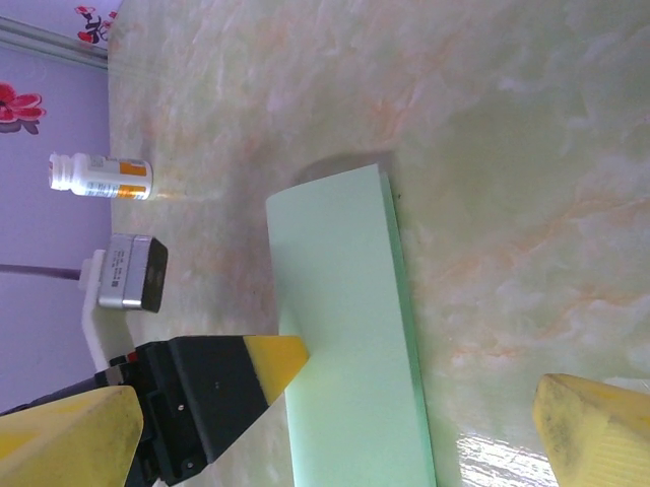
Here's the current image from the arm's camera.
For this image, determine the depth of the paper at (x=345, y=336).

Close to 22.2 cm.

For this image, determine the depth of the point at (x=205, y=218).

Close to 39.3 cm.

For this image, determine the depth of the point at (x=92, y=406).

Close to 7.9 cm.

For this image, determine the depth of the point at (x=476, y=224).

Close to 18.3 cm.

For this image, determine the depth of the point at (x=465, y=401).

Close to 18.7 cm.

For this image, determine the depth of the point at (x=424, y=288).

Close to 20.5 cm.

How far away does the point at (x=96, y=28) sit from the point where this was shot?

67.4 cm from the camera.

From where this photo was taken, how far away is the point at (x=271, y=241)?

Roughly 26.7 cm.

